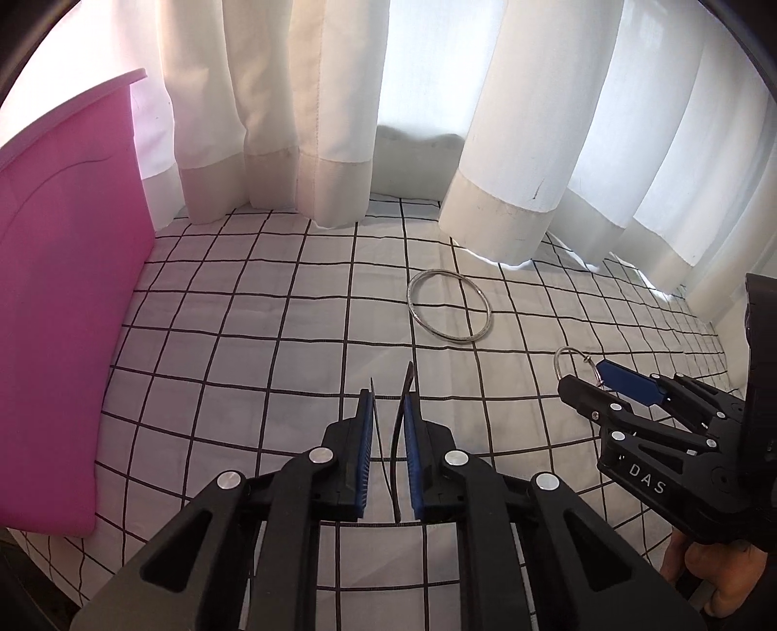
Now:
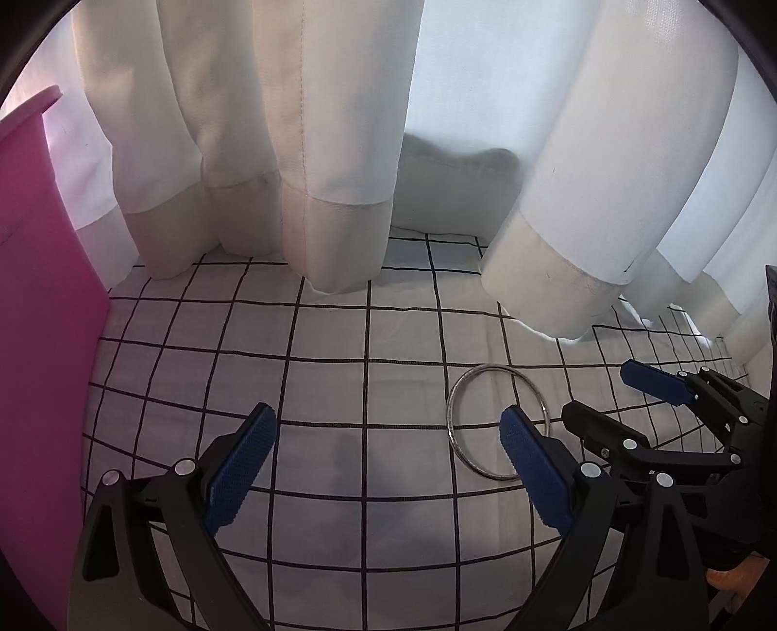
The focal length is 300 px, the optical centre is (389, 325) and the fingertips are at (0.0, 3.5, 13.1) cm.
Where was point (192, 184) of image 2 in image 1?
[236, 153]
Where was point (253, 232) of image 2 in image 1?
[276, 188]
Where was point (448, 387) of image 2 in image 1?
[409, 280]
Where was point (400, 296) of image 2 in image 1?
[378, 231]
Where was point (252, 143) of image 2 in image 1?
[283, 126]
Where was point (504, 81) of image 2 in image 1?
[448, 86]
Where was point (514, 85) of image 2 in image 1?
[455, 88]
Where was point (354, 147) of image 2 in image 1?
[348, 127]
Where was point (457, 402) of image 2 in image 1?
[416, 290]
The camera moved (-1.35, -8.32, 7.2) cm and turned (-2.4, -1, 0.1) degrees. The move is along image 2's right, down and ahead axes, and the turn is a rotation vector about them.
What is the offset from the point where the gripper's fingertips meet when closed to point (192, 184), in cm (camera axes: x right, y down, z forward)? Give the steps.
Match in image 1: (236, 153)
Lens distortion: too large to triangulate
Depth by eye ≈ 15.2 cm
Right of the camera ≈ -13.3 cm
Down from the camera ≈ -9.5 cm
Offset = (right, down, depth) − fingertips = (-13.3, -9.5, 15.2) − (0.0, 3.5, 13.1) = (-13.3, -13.0, 2.1) cm
Between the fingers? no
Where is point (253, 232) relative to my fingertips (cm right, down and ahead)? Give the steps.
Match in image 1: (276, 188)
Lens distortion: too large to triangulate
Depth by eye ≈ 19.3 cm
Right of the camera ≈ -9.8 cm
Down from the camera ≈ -6.7 cm
Offset = (right, down, depth) − fingertips = (-9.8, -6.7, 19.3) − (0.0, 3.5, 13.1) = (-9.8, -10.2, 6.2) cm
Between the fingers? no
